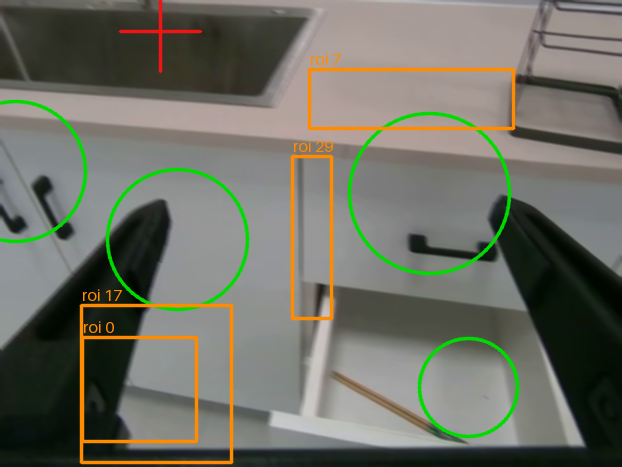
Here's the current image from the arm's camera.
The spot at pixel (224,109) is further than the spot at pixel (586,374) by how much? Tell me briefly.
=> Roughly 40.5 cm.
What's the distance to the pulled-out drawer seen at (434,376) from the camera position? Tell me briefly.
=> 69.2 cm, roughly.
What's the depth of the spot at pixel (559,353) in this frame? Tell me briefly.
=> Approximately 10.0 cm.
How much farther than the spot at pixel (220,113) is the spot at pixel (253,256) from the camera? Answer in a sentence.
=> The spot at pixel (253,256) is farther by 9.8 cm.
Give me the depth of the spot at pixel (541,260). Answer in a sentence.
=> Its depth is about 10.6 cm.
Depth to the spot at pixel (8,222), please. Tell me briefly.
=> About 59.9 cm from the camera.
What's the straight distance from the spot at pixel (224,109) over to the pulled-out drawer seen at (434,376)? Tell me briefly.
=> Close to 52.2 cm.
